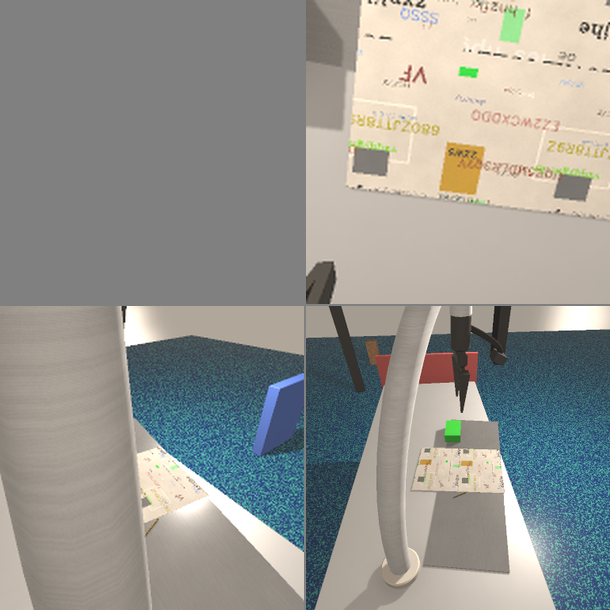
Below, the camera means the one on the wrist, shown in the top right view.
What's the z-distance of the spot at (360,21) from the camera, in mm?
roughly 351 millimetres
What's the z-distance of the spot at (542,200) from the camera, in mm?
roughly 420 millimetres
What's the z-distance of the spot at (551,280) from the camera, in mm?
roughly 464 millimetres
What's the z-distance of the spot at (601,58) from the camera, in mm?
roughly 363 millimetres
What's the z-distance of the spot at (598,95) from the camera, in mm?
roughly 376 millimetres
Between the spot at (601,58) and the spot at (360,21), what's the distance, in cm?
roughly 15.7 centimetres
